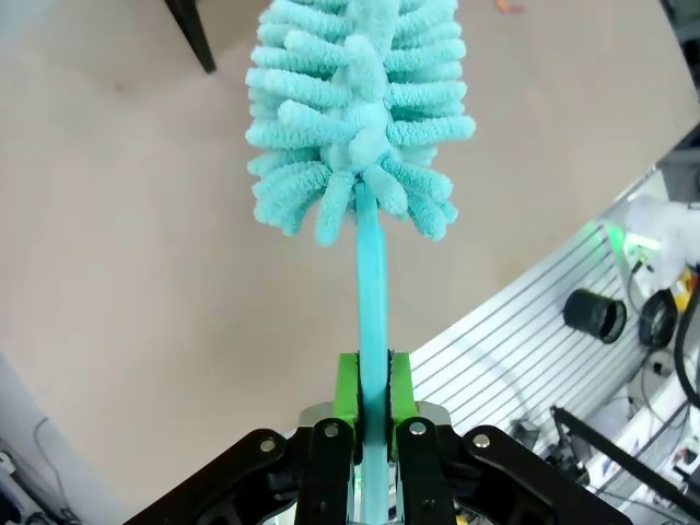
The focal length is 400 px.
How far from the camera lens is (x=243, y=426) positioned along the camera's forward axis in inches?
17.04

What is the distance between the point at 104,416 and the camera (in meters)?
0.394

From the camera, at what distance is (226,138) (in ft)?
1.230

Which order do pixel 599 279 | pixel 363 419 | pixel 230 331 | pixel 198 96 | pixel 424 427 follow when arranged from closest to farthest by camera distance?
pixel 424 427 < pixel 363 419 < pixel 198 96 < pixel 230 331 < pixel 599 279

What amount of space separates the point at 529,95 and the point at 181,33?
419 mm

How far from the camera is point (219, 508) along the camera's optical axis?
0.081m

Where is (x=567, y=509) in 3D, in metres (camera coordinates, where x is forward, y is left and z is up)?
(0.069, -0.049, -0.055)

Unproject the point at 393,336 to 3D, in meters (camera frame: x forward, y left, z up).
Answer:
(0.451, -0.048, -0.078)

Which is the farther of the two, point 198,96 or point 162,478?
point 162,478

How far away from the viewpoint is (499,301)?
25.24 inches

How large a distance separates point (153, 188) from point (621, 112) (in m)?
0.645

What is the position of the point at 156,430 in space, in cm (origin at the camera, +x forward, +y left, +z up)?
(41.2, 23.4, -19.5)

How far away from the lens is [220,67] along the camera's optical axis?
1.178ft

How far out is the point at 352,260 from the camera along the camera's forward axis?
426 mm

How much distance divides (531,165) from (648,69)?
1.144 ft

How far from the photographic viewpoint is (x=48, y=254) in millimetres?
350

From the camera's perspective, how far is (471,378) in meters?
0.656

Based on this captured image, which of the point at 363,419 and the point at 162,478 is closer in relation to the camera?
the point at 363,419

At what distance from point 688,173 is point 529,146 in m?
1.742

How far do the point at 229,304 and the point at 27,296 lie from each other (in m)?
0.252

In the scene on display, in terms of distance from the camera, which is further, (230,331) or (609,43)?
(609,43)

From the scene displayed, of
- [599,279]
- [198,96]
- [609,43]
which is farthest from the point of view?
[599,279]

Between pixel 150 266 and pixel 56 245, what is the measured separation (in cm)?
11.9
